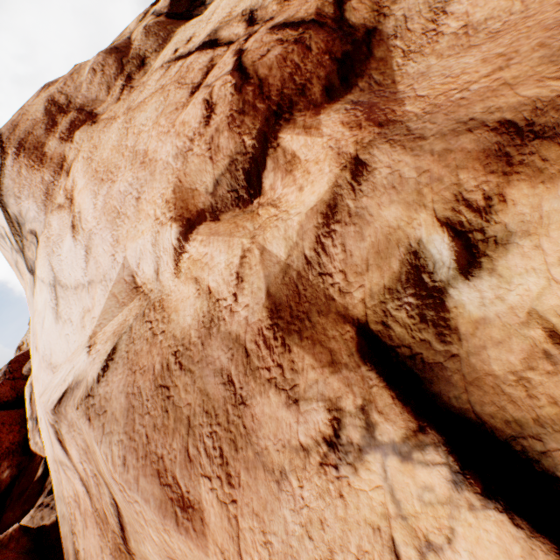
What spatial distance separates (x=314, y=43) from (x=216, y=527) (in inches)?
202

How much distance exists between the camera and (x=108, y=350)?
346cm

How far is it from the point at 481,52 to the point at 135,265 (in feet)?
15.0

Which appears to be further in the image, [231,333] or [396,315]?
[231,333]

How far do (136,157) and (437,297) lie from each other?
14.7 feet

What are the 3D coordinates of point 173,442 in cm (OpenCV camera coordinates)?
(-100, 152, 263)

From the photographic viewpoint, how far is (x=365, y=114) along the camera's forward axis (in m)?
2.79

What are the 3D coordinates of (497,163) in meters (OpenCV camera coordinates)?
(1.51, -0.81, 1.94)

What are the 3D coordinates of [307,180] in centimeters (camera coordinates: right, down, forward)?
(27, -97, 274)

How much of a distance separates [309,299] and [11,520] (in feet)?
33.1

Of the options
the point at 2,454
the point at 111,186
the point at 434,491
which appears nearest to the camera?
the point at 434,491

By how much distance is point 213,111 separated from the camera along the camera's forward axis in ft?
11.6

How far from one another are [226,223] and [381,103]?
202 centimetres

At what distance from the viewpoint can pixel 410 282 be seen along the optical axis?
2258mm

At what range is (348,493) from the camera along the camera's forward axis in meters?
1.89

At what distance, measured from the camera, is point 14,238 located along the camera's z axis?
7.21m

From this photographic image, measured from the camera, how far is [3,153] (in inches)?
279

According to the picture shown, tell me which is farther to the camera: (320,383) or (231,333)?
(231,333)

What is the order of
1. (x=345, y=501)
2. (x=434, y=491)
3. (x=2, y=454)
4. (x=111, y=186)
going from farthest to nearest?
(x=2, y=454) → (x=111, y=186) → (x=345, y=501) → (x=434, y=491)

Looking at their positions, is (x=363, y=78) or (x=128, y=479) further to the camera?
(x=363, y=78)

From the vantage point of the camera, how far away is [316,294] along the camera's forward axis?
2.54 m

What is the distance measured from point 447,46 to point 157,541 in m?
5.83

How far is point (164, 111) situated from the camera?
4.37 meters
